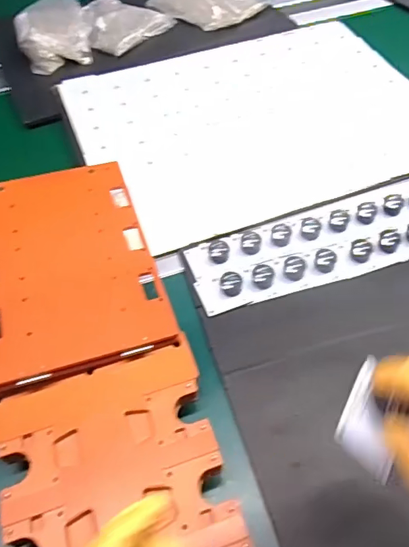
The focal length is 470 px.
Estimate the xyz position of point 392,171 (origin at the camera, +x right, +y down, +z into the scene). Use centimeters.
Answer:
(22.4, -12.2, 56.9)

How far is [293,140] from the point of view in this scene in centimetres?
62.4

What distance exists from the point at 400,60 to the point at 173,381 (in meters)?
1.224

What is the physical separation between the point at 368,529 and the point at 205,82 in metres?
0.593

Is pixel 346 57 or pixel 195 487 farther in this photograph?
pixel 346 57

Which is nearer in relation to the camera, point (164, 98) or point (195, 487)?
point (195, 487)

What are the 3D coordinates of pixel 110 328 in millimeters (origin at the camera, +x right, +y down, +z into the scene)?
(-80, 47, 406)

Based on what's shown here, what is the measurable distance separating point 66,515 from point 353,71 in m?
0.681

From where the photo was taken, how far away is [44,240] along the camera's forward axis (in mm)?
458

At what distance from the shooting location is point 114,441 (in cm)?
36.4

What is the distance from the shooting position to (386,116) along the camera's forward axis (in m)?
0.650

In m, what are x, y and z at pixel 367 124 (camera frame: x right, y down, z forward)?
(0.220, -0.200, 0.640)

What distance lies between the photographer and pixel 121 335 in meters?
0.403

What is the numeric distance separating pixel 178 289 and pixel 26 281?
147mm

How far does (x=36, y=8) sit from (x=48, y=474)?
2.444 feet

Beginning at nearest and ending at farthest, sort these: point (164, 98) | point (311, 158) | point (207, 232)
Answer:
point (207, 232), point (311, 158), point (164, 98)

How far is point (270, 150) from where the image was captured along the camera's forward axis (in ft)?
2.015

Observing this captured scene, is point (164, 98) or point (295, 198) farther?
point (164, 98)

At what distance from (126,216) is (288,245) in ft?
0.567

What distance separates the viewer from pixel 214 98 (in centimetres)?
67.0

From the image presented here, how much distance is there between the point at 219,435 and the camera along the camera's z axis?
0.403 m

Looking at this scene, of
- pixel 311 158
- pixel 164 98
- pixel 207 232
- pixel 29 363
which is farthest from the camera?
pixel 164 98

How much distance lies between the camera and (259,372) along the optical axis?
0.413 metres
